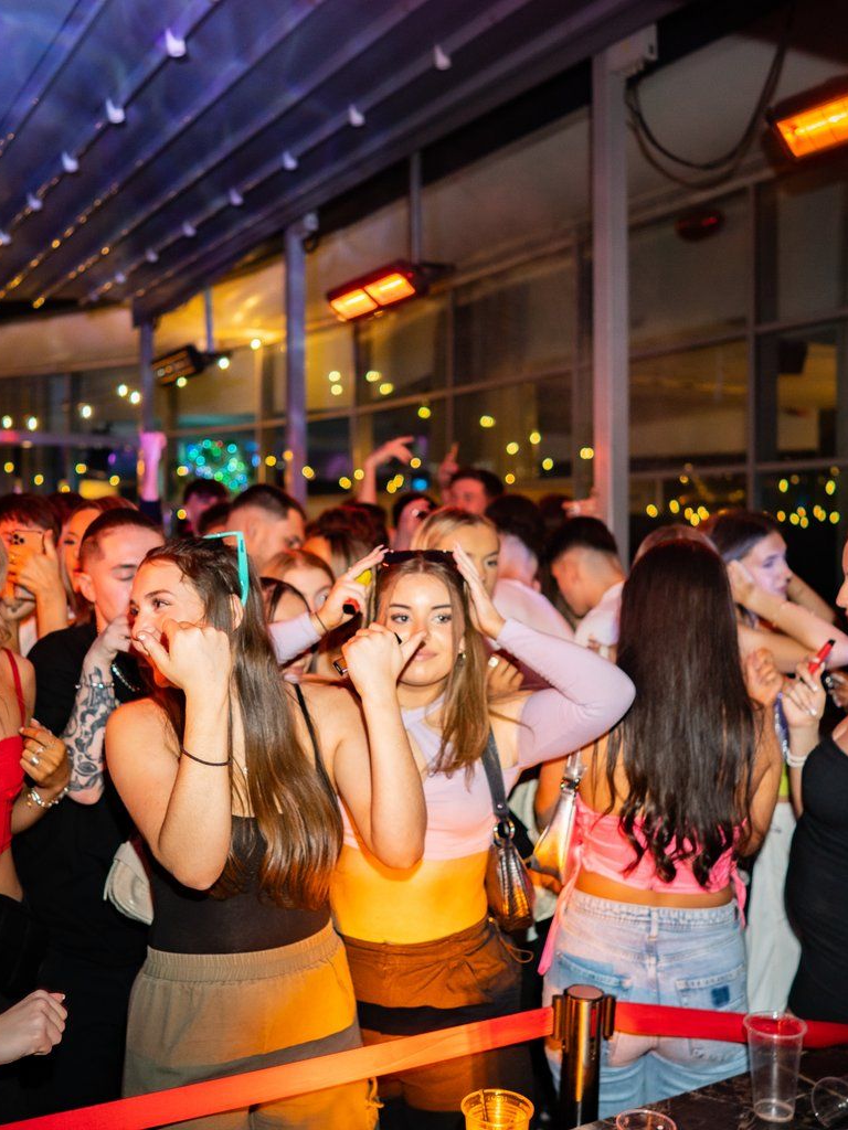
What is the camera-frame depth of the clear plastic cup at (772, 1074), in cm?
152.1
